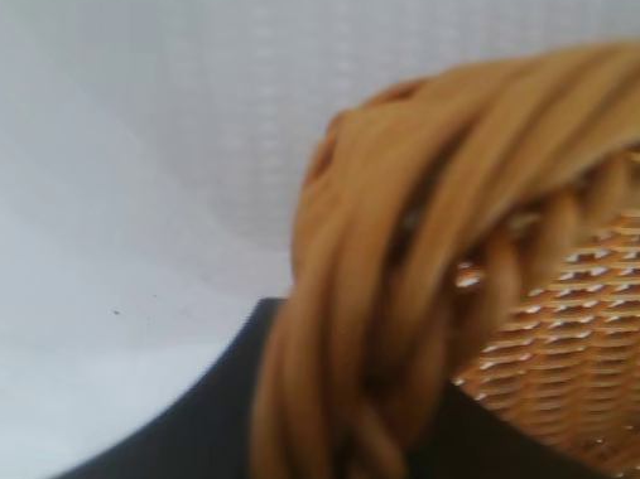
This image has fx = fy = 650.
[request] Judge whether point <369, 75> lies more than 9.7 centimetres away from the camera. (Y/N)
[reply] Y
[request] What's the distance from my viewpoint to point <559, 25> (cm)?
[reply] 23.1 centimetres
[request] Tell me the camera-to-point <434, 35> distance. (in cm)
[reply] 22.1 centimetres
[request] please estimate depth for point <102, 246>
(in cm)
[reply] 21.7 centimetres
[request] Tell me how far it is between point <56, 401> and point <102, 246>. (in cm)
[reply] 6.0 centimetres
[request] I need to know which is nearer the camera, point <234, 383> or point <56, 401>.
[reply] point <234, 383>
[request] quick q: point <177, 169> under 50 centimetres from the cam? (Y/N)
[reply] Y
